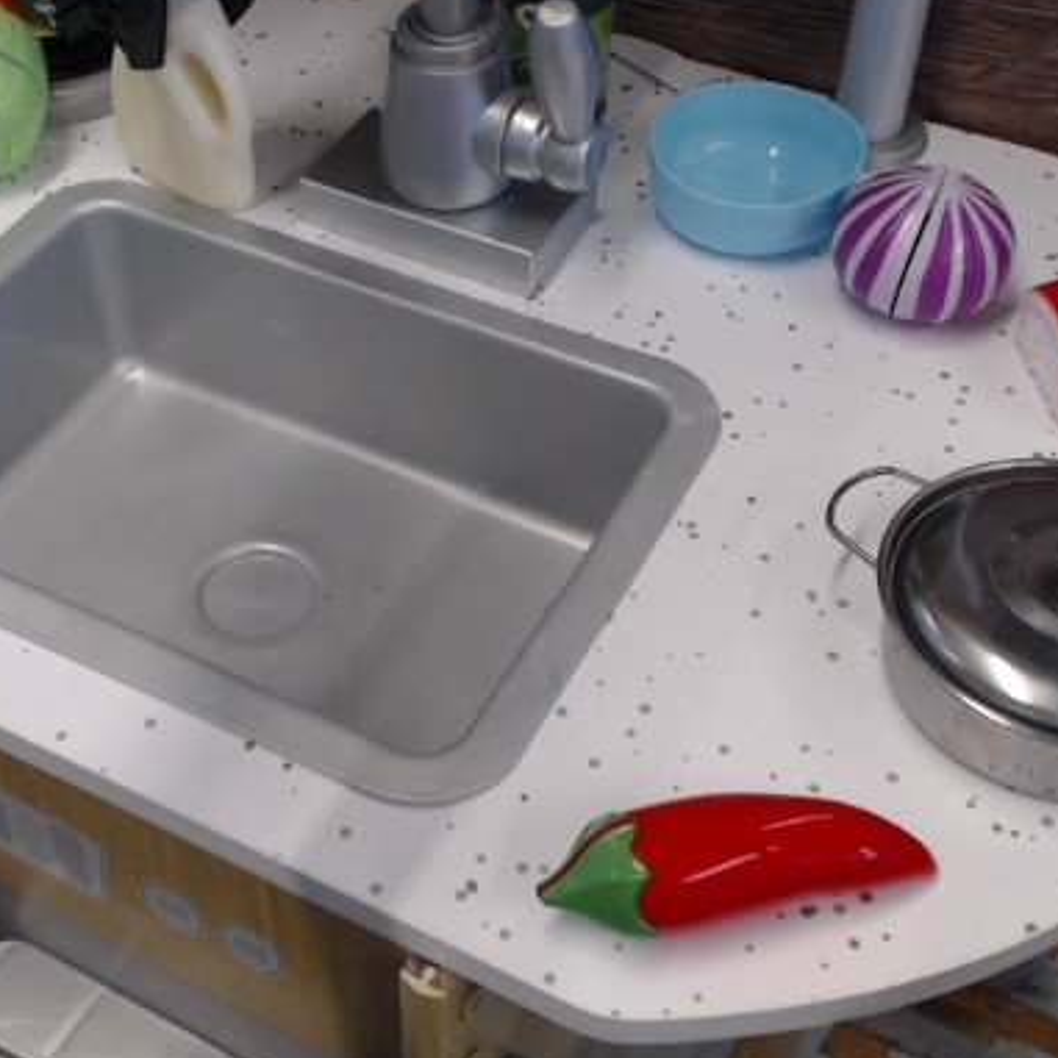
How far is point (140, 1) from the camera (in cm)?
51.3
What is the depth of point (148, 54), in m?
0.54
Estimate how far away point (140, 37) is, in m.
0.53
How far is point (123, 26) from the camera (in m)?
0.52
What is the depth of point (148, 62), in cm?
54.7
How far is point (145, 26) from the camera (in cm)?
52.7
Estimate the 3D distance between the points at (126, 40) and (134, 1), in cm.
2.0
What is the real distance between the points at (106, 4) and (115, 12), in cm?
0.4
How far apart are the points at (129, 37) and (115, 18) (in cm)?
0.9
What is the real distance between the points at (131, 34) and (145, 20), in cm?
0.6
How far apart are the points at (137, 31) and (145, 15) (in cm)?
0.7
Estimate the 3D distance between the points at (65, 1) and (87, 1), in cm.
1.0
